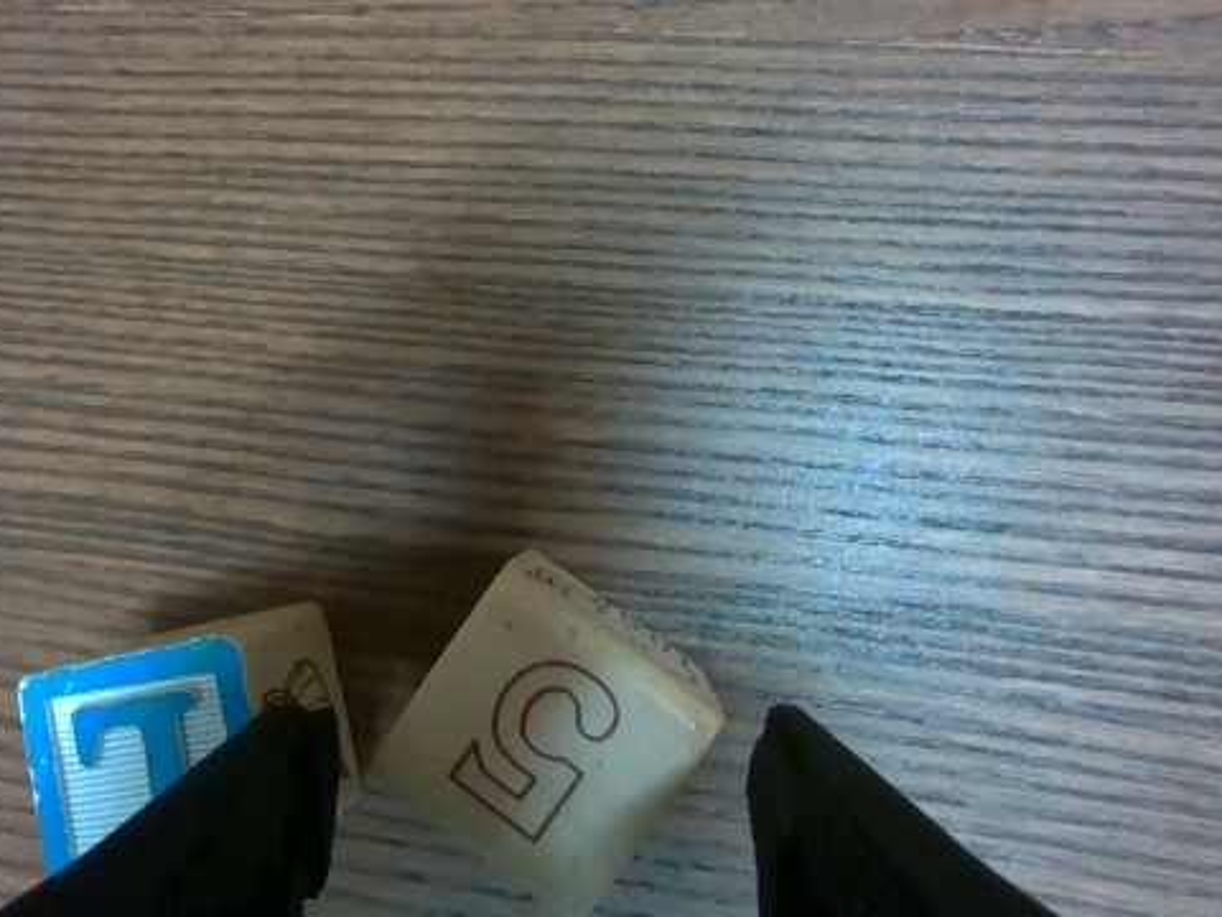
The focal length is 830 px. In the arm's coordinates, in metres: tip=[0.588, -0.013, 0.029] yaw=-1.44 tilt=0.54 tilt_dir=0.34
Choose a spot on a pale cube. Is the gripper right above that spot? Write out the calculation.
Pale cube: pixel (551, 739)
Spot straight below the gripper: (506, 753)
Offset right in the picture ≈ 0.005 m
Offset up in the picture ≈ 0.003 m
Picture right, in the arm's axes = (cos(yaw), sin(yaw)) = (cos(-1.44), sin(-1.44)) = (0.130, -0.991)
Picture up, in the arm's axes = (-sin(yaw), cos(yaw)) = (0.991, 0.130)
Move = offset right * picture right + offset up * picture up = 0.005 * (0.130, -0.991) + 0.003 * (0.991, 0.130) = (0.004, -0.005) m
Target = tip + move = (0.588, -0.013) + (0.004, -0.005) = (0.592, -0.018) m
Length of the move = sqrt(0.004^2 + (-0.005)^2) = 0.006 m
Lined up (within 0.02 m)? 0.006 < 0.02, so yes
